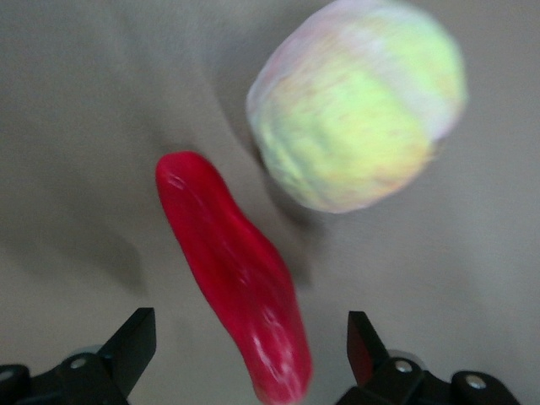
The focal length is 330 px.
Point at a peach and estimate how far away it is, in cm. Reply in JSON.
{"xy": [359, 110], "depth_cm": 11.0}
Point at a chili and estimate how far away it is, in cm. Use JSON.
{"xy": [232, 278], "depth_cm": 14.7}
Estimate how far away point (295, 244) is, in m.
0.17
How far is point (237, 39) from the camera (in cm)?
14.5
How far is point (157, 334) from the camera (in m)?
0.18
